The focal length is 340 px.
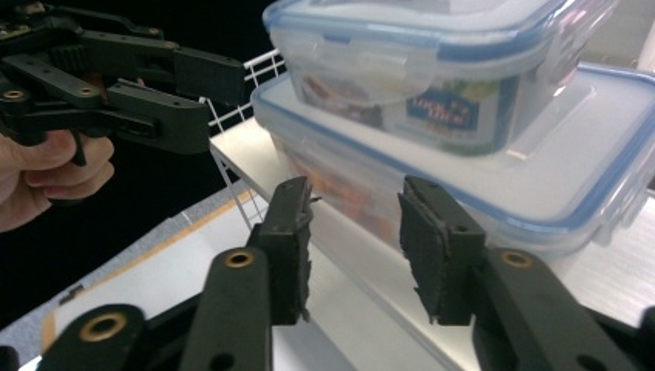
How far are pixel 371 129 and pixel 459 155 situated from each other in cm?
4.6

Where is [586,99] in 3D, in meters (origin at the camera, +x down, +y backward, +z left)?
(-0.038, -0.149, -0.116)

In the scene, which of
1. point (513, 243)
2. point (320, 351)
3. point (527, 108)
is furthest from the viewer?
point (320, 351)

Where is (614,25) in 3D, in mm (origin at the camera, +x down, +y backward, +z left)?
(-603, -1261, -1084)

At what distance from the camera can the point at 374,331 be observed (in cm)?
34.4

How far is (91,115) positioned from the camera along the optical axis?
0.127 metres

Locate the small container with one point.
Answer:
(417, 70)

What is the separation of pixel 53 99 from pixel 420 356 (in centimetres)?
33.6

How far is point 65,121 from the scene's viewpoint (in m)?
0.128

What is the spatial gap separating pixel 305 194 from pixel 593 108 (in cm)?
13.5

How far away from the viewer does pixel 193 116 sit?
0.471ft

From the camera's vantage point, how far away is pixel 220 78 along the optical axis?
0.612 ft

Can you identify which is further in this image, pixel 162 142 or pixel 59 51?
pixel 59 51

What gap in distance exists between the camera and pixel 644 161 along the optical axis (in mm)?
123

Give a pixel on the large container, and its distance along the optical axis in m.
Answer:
(478, 178), 0.124 m

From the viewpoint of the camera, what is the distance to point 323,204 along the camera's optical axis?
0.221 metres

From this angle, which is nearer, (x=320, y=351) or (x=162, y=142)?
(x=162, y=142)

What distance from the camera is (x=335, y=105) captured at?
0.179m

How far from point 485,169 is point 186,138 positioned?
0.412ft
